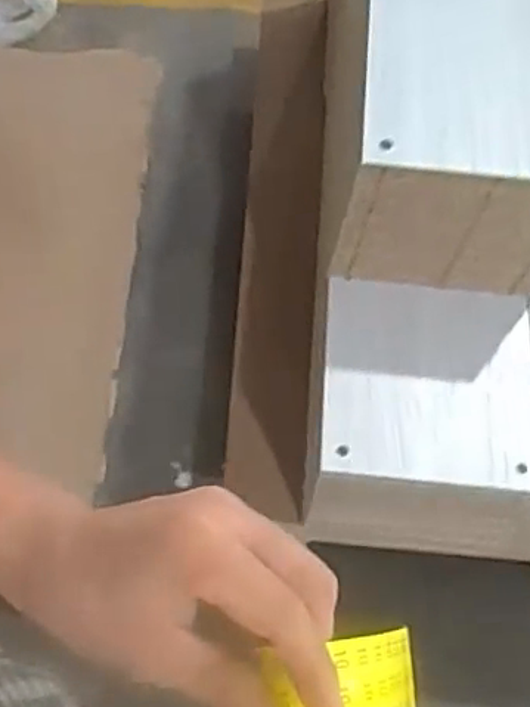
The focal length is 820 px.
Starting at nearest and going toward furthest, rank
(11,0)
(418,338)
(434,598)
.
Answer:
(418,338)
(434,598)
(11,0)

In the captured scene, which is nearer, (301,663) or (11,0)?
(301,663)

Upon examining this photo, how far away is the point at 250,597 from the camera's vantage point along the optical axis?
268 mm

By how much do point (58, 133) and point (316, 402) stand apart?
0.807 metres

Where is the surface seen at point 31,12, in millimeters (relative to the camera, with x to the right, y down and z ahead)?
(-510, -737, 1791)

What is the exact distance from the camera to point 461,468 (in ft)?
3.358

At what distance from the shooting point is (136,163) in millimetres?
1481

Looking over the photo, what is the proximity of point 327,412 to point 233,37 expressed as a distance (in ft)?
3.438

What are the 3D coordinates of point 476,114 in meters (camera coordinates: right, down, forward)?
(0.254, -0.289, 1.038)

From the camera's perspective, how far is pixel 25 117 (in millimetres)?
1588

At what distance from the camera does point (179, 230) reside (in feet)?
5.530

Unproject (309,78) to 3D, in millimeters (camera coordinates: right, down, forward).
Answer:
(84, -544, 1676)

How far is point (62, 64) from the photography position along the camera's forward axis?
1.613 metres

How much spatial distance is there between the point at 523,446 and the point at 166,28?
1264 millimetres

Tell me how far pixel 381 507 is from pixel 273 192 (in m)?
0.714

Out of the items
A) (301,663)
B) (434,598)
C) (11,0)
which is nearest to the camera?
(301,663)

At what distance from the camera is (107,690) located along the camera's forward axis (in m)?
1.174

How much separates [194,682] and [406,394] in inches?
32.03

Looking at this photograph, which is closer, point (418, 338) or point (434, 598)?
point (418, 338)

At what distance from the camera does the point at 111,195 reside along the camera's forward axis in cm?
151.3

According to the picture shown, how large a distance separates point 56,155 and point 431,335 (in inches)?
33.00

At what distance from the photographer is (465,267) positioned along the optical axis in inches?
43.06

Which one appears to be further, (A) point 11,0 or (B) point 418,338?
(A) point 11,0
